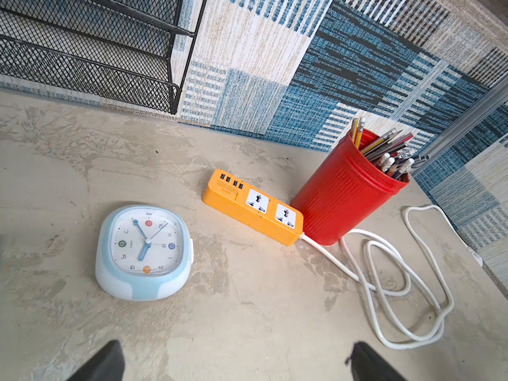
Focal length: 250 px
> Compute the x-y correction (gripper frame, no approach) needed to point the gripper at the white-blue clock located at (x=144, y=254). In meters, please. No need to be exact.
left 0.10 meters, down 0.07 meters
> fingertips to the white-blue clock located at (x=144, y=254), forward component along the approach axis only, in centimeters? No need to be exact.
15 centimeters
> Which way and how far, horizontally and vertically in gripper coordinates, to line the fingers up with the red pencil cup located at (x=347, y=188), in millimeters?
right 152 millimeters, down 44 millimeters
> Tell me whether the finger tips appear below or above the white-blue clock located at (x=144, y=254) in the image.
below
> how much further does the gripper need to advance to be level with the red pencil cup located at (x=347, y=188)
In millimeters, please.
268 millimeters
